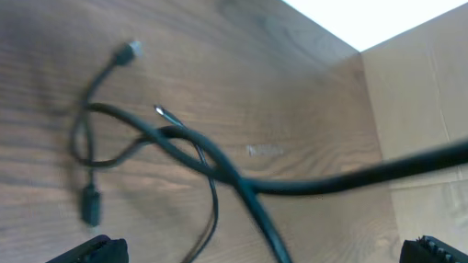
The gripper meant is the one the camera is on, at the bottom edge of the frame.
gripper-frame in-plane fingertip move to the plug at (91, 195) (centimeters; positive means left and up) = (15.0, -7.6)
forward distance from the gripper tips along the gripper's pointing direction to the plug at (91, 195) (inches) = 5.5
